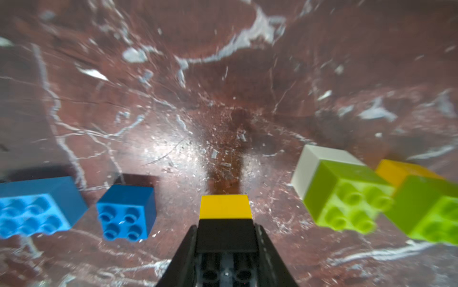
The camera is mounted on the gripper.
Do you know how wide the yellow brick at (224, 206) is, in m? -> It measures about 0.016 meters.
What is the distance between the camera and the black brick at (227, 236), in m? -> Roughly 0.081 meters.
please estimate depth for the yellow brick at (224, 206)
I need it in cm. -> It's about 9.9 centimeters away.
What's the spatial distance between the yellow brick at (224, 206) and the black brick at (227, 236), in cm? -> Looks like 2.0 centimeters.
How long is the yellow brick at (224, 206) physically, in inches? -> Somewhere around 1.2 inches.
